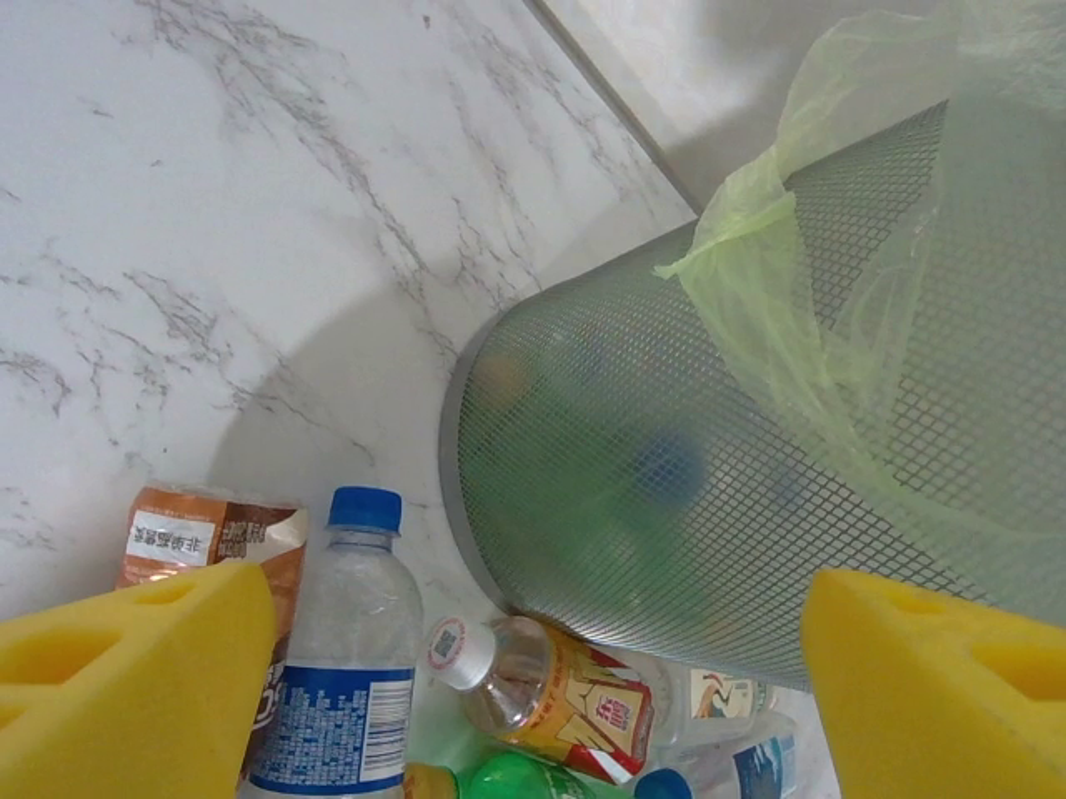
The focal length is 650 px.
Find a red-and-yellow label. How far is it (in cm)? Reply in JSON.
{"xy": [590, 724], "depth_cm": 31.6}
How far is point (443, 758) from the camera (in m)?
0.32
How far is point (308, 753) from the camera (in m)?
0.23
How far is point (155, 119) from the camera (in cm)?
27.3
